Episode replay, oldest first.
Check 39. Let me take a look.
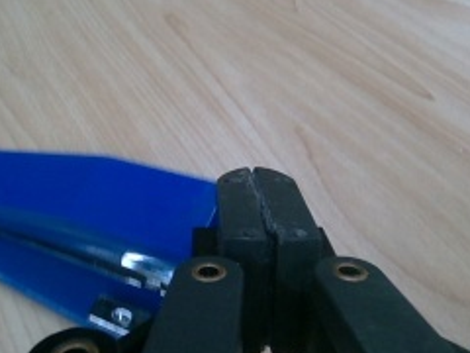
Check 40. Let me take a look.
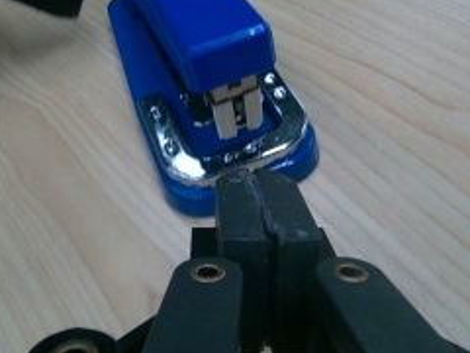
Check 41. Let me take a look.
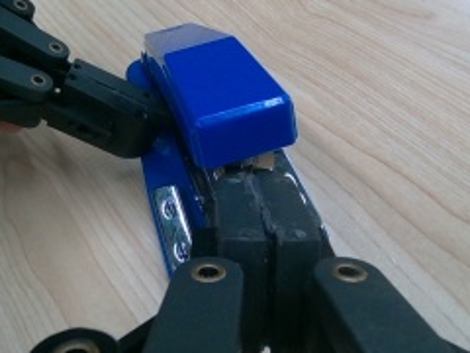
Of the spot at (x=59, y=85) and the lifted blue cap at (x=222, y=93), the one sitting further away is the spot at (x=59, y=85).
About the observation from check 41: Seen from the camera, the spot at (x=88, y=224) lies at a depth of 17 centimeters.
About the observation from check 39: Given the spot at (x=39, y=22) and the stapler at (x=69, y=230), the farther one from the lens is the spot at (x=39, y=22).
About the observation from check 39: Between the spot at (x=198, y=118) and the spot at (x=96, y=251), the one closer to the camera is the spot at (x=96, y=251).
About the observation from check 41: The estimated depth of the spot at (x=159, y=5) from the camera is 26 centimeters.
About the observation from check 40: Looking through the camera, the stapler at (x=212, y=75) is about 12 centimeters away.
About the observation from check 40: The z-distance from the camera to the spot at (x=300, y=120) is 15 centimeters.
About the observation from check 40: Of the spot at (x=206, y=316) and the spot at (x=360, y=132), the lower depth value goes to the spot at (x=206, y=316).
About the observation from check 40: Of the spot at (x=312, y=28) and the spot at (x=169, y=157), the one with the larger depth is the spot at (x=312, y=28).
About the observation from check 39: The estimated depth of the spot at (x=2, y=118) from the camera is 22 centimeters.
